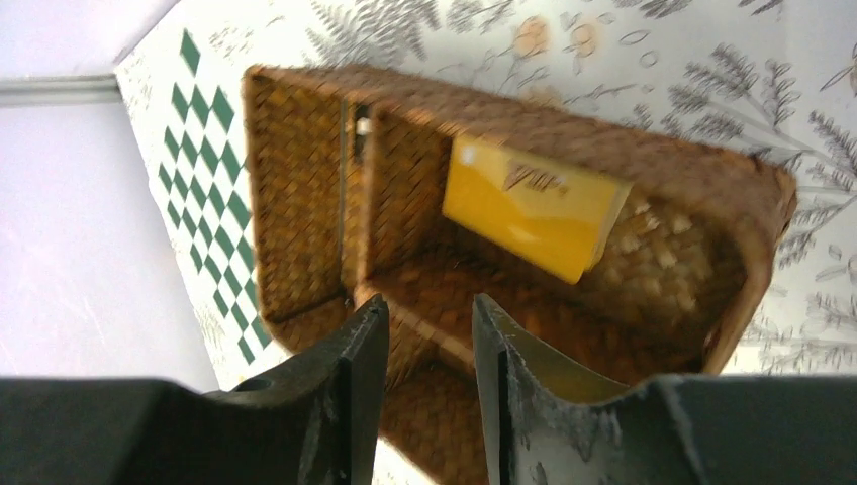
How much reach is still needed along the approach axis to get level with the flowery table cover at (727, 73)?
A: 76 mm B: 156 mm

A

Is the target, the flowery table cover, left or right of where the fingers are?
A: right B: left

A

